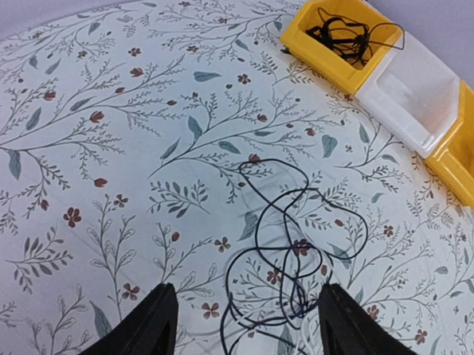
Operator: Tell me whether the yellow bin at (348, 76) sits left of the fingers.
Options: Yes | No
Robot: No
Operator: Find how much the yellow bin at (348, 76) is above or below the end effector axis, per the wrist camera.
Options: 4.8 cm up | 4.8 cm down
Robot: 4.8 cm up
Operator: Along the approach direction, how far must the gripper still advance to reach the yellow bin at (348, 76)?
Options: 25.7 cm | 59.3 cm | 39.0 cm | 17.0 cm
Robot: 25.7 cm
